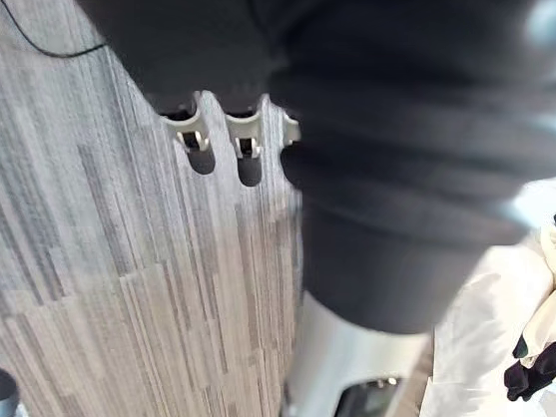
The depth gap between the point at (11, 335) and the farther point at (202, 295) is 28.0 centimetres.
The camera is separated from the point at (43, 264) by 60.4 centimetres.
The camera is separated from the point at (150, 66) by 8.1 centimetres.
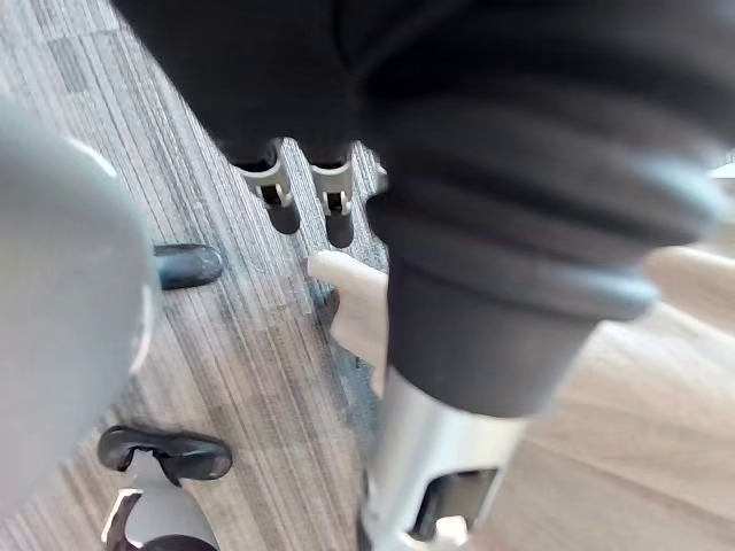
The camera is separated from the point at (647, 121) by 4.3 centimetres.
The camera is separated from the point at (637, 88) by 4.1 centimetres.
